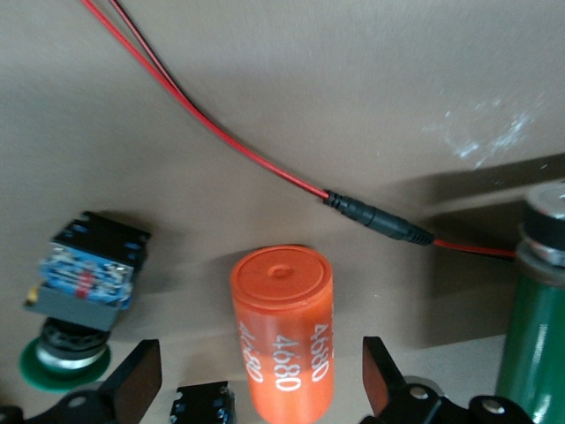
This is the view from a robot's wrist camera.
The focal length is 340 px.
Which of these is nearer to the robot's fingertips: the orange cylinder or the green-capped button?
The orange cylinder.

